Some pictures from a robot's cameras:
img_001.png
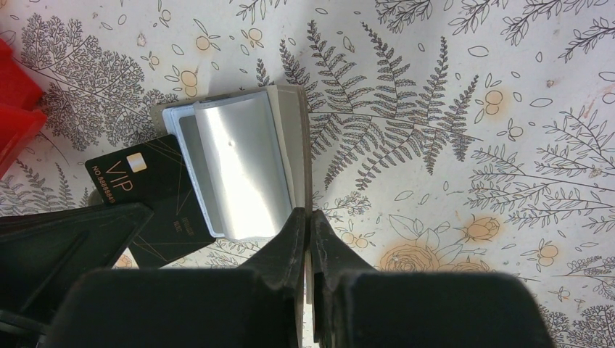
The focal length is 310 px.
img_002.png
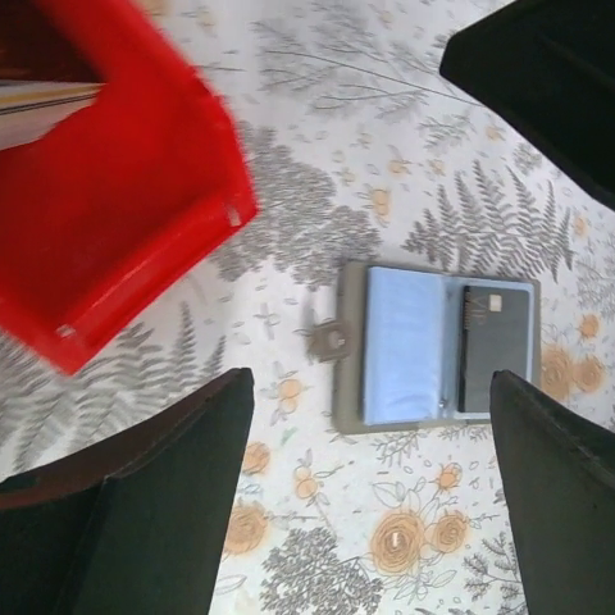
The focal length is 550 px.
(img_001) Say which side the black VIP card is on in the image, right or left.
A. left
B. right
A. left
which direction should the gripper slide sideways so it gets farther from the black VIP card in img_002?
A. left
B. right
A. left
